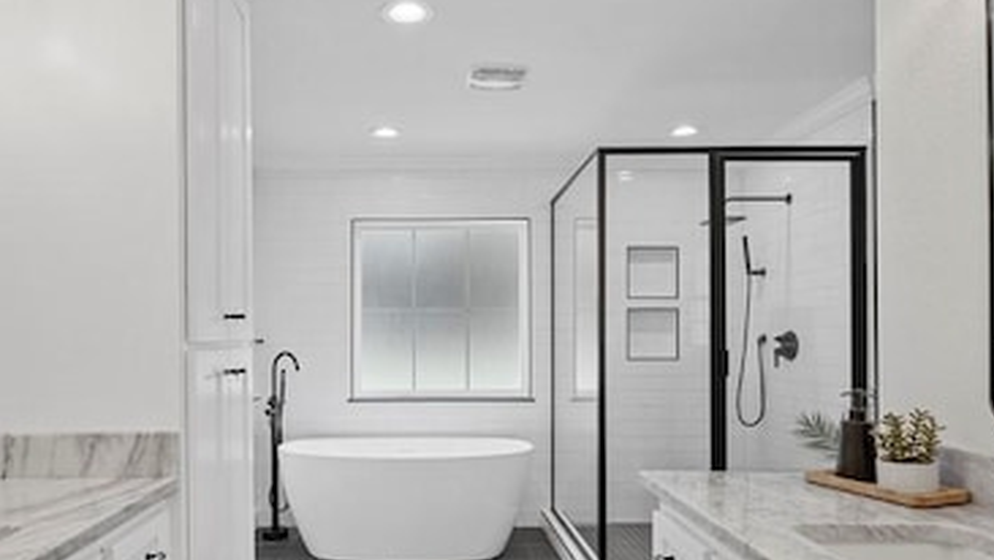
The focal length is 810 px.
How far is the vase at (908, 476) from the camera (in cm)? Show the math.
Edges: (876, 476), (940, 477)
Real size ≈ 13.0 cm
Apparent size = √((940 - 876)² + (477 - 476)²) = 64 px
Distance from the camera = focal length × real size / apparent size = 810 × 13.0 / 64 = 164.5 cm
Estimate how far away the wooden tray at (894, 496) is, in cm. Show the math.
Edges: (805, 481), (971, 501)
Real size ≈ 33.6 cm
Apparent size = √((971 - 805)² + (501 - 481)²) = 167 px
Distance from the camera = focal length × real size / apparent size = 810 × 33.6 / 167 = 163.0 cm
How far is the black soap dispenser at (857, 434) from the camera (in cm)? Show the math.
Edges: (855, 387), (855, 481)
Real size ≈ 21.2 cm
Apparent size = 481 - 387 = 94 px
Distance from the camera = focal length × real size / apparent size = 810 × 21.2 / 94 = 182.7 cm
